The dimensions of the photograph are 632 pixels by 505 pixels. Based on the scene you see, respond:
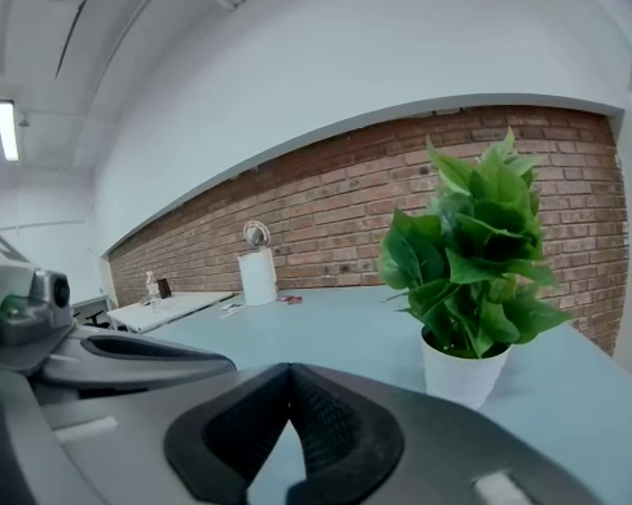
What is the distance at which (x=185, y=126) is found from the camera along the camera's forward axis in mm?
979

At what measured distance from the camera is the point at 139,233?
1.588 metres

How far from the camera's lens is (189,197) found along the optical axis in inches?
43.21

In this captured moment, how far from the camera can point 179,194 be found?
1.049m

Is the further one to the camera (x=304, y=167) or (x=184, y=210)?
(x=184, y=210)

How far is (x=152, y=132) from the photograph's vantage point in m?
1.142

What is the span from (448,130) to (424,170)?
8.03 inches

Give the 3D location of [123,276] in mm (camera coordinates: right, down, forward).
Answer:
(-2664, 290, 1946)

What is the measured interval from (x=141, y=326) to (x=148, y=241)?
1385 millimetres

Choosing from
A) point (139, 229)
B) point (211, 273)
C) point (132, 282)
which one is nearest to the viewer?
point (211, 273)

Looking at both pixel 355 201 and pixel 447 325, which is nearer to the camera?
pixel 447 325

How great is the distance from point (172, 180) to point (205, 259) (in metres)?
0.589

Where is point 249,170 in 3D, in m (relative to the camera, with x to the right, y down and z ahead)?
(-0.354, -0.456, 0.990)

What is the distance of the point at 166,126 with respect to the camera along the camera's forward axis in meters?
1.062

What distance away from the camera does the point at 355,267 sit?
2.748 ft

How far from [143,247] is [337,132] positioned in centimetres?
209.1

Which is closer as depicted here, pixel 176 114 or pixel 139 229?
pixel 176 114

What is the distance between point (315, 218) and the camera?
0.886m

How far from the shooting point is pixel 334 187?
2.755 ft

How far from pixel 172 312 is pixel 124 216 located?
5.258 ft

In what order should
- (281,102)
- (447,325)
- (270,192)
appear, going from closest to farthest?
(447,325) → (281,102) → (270,192)

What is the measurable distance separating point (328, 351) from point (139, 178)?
2.000 m

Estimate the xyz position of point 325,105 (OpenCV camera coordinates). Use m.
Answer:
(0.051, -0.580, 0.683)
